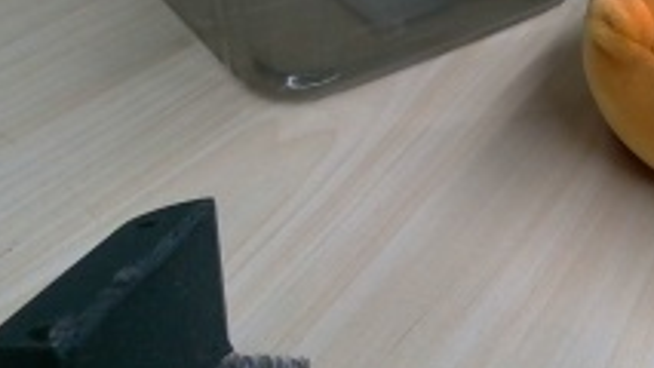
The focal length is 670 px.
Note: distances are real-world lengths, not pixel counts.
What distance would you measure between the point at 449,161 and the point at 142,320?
0.195 meters

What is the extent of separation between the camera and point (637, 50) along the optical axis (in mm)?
203

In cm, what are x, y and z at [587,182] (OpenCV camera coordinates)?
(10.3, -0.1, 25.1)

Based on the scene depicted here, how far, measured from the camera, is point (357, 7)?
255 mm

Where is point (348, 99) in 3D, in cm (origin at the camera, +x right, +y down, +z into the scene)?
(1.0, -3.5, 28.1)

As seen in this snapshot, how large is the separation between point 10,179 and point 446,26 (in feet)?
0.586

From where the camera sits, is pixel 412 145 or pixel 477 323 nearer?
pixel 477 323

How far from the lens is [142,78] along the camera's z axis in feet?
0.936

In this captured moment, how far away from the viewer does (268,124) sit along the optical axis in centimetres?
26.9

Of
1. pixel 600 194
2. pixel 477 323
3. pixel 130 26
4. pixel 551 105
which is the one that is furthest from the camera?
pixel 130 26

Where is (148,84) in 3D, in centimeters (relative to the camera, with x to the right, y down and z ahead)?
(-7.0, -4.0, 28.3)

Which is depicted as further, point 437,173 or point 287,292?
point 437,173

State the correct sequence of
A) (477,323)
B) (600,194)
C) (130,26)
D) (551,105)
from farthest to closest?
(130,26), (551,105), (600,194), (477,323)

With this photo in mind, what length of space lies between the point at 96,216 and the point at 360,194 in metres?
0.088

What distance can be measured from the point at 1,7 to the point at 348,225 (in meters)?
0.190

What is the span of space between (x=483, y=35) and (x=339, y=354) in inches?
7.10

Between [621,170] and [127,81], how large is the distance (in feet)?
0.664

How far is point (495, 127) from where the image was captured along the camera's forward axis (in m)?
0.271

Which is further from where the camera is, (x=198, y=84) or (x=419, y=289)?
(x=198, y=84)

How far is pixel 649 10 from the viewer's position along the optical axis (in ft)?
0.657

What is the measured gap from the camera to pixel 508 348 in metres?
0.202

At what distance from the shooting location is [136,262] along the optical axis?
0.257 feet

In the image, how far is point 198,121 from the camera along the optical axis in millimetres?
269
